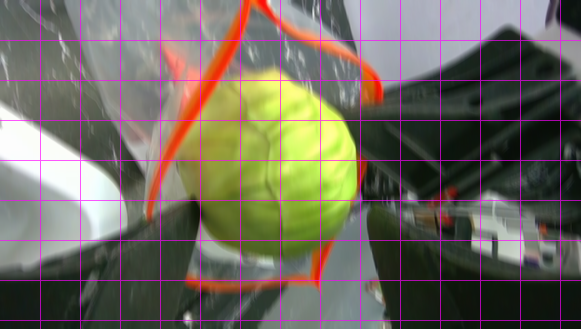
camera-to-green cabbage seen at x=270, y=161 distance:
12.2cm
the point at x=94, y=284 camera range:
6.8cm
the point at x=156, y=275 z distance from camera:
10.0cm
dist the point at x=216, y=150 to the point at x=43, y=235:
18.9cm
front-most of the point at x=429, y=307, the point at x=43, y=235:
the point at x=429, y=307
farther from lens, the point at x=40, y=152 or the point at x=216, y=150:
the point at x=40, y=152
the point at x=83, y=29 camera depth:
29.5cm
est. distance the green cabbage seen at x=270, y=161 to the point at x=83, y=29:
29.6cm
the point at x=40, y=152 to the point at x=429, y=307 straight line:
19.4cm
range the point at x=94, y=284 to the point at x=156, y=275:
3.3cm
